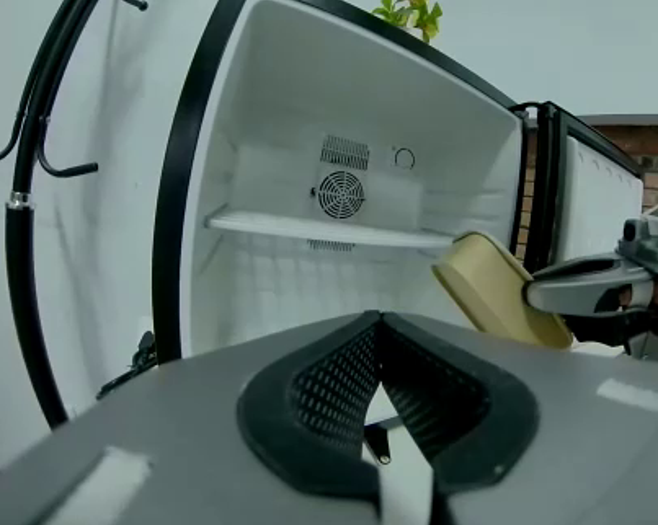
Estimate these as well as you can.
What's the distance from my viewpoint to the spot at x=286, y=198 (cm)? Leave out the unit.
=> 38.1
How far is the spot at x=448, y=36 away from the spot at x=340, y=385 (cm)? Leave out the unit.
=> 125.8
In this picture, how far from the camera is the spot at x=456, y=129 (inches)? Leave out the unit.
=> 12.7
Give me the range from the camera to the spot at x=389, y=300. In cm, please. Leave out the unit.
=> 50.1
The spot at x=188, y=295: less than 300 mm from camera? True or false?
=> true
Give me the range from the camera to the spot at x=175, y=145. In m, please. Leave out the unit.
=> 0.153
